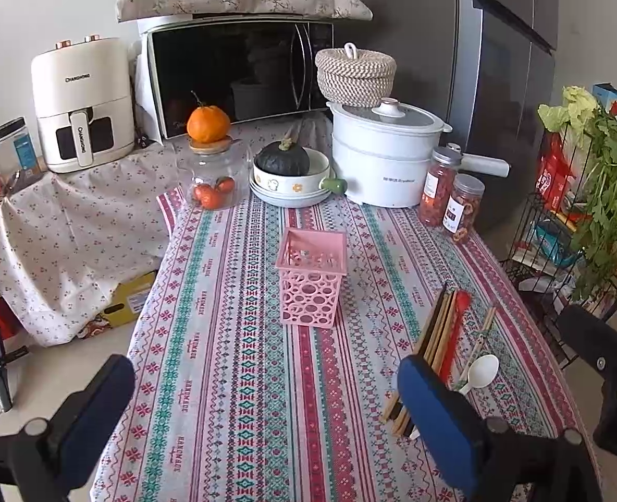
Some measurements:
Which of these two is further from the camera: the spot at pixel x=128, y=375, the spot at pixel x=109, y=142?
The spot at pixel x=109, y=142
Which of these two is further from the camera: the spot at pixel x=448, y=174, the spot at pixel x=500, y=403?
The spot at pixel x=448, y=174
Which of these two is further from the camera: the spot at pixel x=103, y=129, the spot at pixel x=526, y=234?
The spot at pixel x=526, y=234
depth of the spot at pixel x=501, y=415
No need to be exact.
About 11 in
